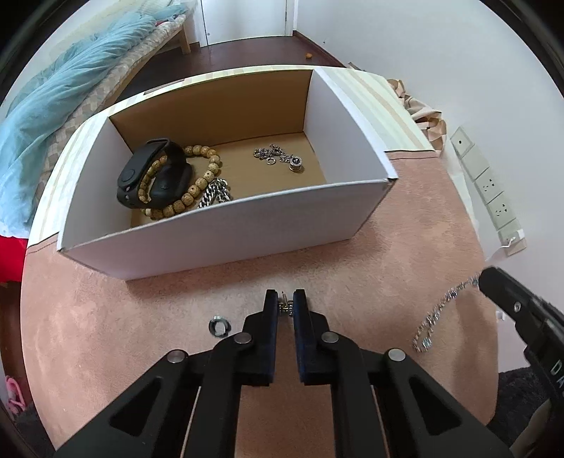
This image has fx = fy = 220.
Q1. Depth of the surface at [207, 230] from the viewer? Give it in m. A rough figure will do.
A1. about 0.09 metres

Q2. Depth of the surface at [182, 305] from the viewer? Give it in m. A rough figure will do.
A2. about 0.13 metres

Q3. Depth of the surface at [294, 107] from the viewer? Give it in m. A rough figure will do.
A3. about 0.16 metres

